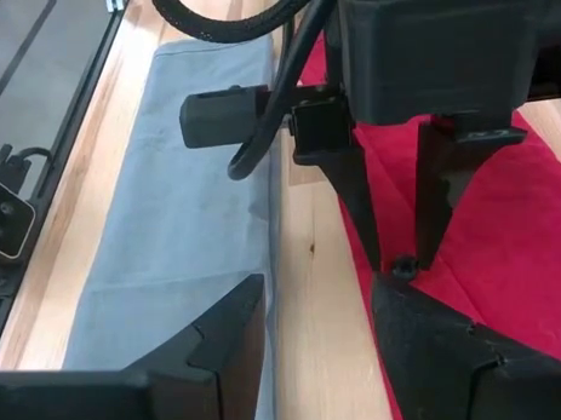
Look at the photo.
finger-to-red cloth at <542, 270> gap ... 14.3 centimetres
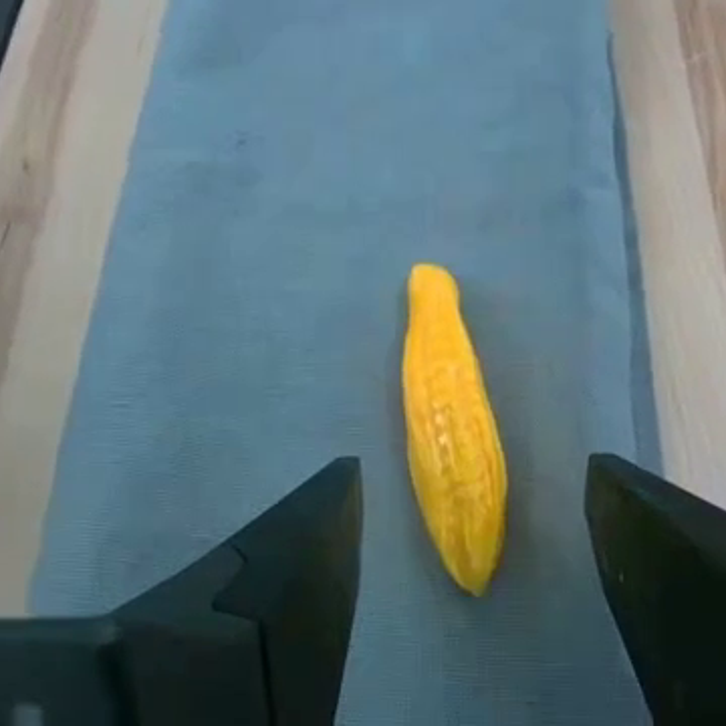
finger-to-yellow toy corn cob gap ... 1.1 centimetres
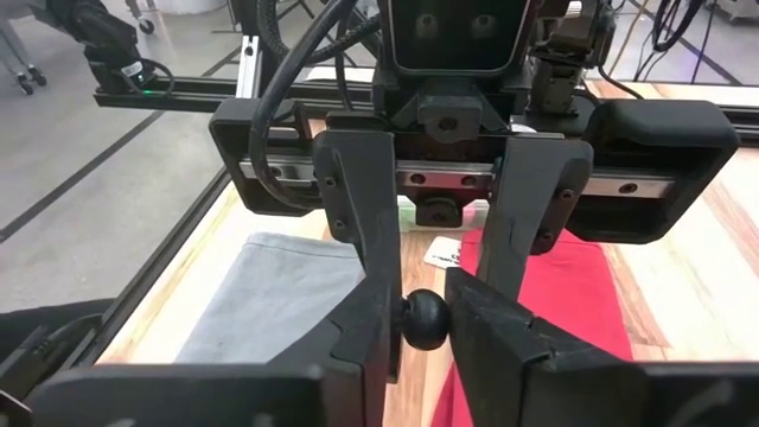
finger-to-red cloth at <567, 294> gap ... 22.6 centimetres
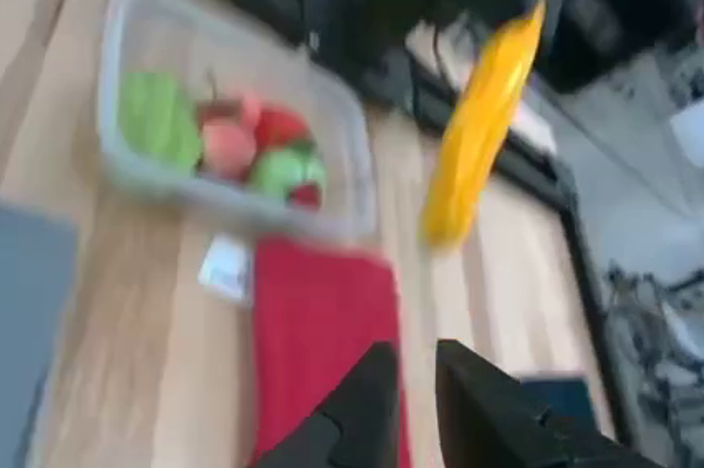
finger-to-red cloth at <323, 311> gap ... 23.0 centimetres
